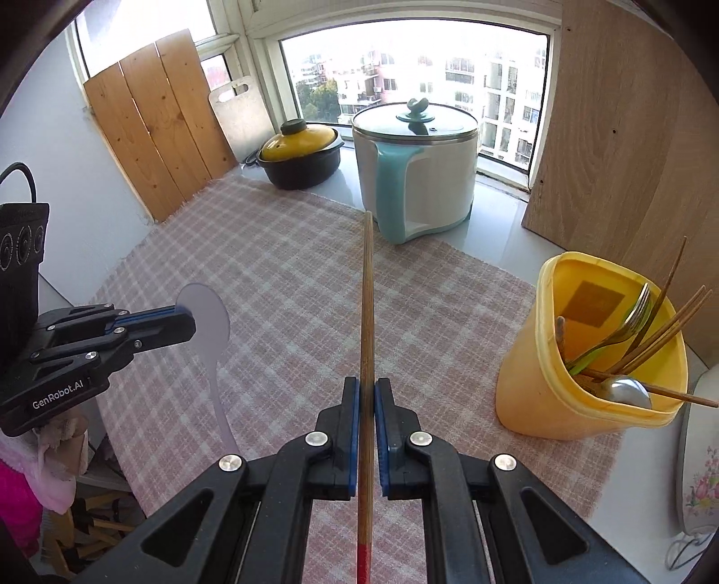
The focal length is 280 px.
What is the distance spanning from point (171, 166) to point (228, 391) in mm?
565

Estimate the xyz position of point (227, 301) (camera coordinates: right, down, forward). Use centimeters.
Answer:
(-18.7, -1.6, 35.2)

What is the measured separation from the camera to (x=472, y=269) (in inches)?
12.91

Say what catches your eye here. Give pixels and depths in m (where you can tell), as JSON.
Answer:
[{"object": "yellow holder", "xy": [561, 404], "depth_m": 0.122}, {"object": "translucent plastic spoon", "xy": [204, 315], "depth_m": 0.147}, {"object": "long wooden chopstick", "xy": [366, 305]}]

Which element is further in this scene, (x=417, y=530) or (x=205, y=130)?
(x=205, y=130)

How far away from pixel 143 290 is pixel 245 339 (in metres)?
0.291

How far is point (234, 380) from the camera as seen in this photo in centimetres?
28.8

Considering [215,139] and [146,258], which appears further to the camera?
[215,139]

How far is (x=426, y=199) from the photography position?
1.020 ft

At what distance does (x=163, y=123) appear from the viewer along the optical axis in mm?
392

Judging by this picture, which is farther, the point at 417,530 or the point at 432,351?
the point at 432,351

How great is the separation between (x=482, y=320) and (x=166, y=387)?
40.4 centimetres

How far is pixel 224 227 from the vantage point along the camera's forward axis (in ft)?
1.484

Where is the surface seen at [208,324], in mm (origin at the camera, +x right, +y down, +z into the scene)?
(-94, 7, 151)

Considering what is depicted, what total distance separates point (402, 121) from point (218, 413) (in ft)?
1.332

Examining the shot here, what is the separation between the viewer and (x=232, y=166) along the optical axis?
60.9cm

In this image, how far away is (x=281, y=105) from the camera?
0.589m

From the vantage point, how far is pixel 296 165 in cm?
42.4
